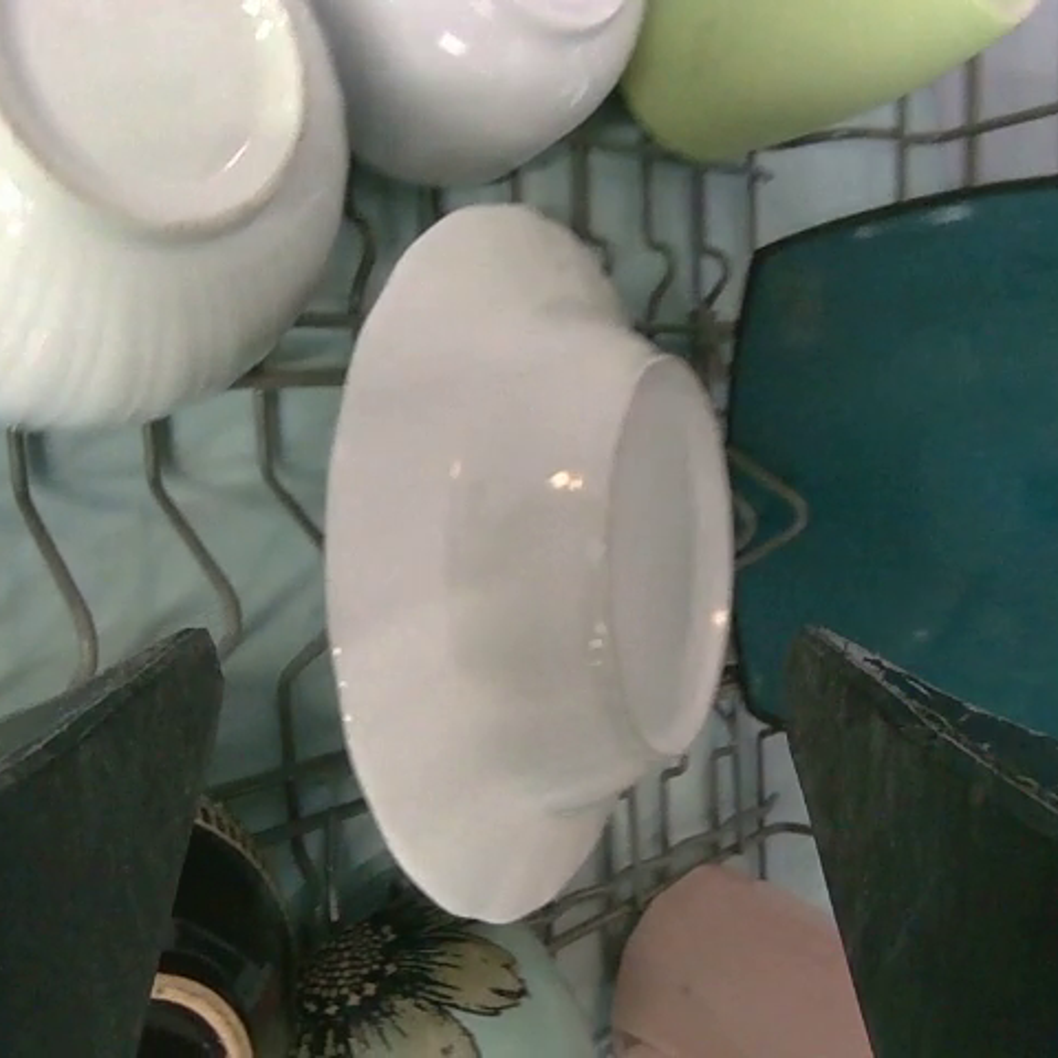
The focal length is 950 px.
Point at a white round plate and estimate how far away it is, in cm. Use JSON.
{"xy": [505, 552], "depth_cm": 19.4}
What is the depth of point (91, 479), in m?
0.216
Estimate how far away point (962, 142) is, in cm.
43.5
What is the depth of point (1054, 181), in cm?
26.5
